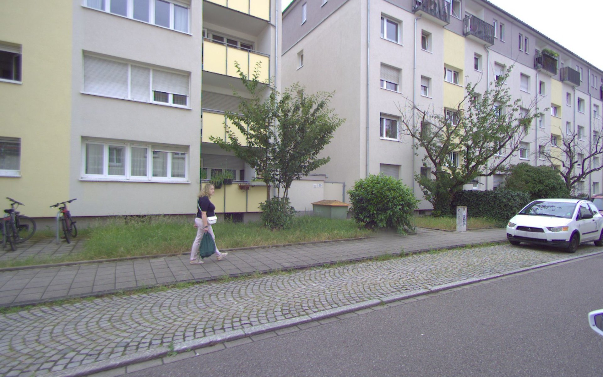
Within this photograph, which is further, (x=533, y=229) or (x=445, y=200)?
(x=445, y=200)

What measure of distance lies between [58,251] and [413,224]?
12279mm

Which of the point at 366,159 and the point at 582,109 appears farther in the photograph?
the point at 582,109

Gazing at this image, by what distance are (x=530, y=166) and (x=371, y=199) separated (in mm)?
18312

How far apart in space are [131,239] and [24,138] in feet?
18.5

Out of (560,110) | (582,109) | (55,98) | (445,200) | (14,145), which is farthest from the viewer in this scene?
(582,109)

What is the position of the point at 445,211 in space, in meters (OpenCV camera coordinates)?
(7.46, 1.03, 16.31)

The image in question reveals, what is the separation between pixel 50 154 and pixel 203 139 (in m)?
4.87

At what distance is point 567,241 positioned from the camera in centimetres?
902

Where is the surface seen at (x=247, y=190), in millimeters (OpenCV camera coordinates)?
(-2430, 4, 13434)

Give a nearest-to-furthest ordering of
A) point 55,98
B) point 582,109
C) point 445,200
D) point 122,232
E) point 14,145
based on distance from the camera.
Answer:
point 122,232 → point 55,98 → point 14,145 → point 445,200 → point 582,109

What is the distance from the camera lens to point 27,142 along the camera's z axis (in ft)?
31.4

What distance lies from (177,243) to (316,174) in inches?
388

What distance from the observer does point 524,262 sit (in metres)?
7.15

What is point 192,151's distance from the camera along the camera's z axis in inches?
479

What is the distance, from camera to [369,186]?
10896 mm

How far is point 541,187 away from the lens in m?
21.6

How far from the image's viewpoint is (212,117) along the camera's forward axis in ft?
41.4

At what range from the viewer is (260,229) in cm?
950

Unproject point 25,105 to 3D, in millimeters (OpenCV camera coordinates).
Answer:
(-8601, -2524, 9545)

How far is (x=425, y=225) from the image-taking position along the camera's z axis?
1304cm

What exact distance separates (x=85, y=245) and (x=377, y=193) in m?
8.32

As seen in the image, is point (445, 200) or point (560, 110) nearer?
point (445, 200)
